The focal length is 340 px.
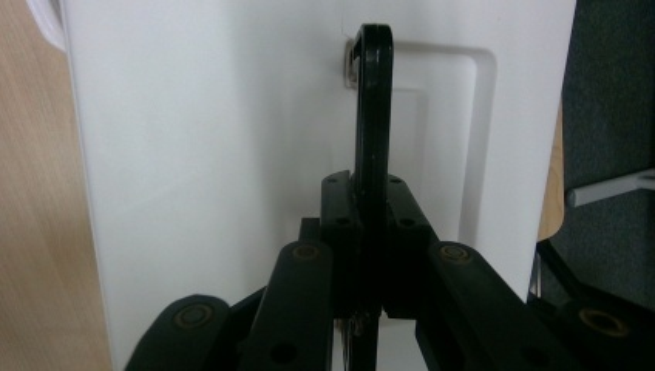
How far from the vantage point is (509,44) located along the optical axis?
6.45 inches

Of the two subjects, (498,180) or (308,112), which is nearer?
(308,112)

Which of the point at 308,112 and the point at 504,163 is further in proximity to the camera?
the point at 504,163

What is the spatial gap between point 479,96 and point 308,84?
89mm

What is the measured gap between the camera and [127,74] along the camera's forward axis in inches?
5.38

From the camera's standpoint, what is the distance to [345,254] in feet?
0.257

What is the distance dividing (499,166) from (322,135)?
0.318 feet

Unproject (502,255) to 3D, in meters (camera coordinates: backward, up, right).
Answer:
(-0.192, -0.041, 0.101)

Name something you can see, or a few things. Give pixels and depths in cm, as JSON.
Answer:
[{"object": "handle", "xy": [374, 99], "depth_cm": 7.8}]

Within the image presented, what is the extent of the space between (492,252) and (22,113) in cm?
32.0

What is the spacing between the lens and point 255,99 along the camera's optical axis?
0.496 feet

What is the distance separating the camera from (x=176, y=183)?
0.160m

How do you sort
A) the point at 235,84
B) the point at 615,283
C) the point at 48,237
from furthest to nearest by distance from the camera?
the point at 615,283 → the point at 48,237 → the point at 235,84

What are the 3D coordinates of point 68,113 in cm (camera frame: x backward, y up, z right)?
(-23.9, 5.1, -18.6)

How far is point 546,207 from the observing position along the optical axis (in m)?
0.412

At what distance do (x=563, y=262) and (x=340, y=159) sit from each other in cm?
134.0

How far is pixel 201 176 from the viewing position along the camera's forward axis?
160mm

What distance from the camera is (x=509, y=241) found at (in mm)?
191
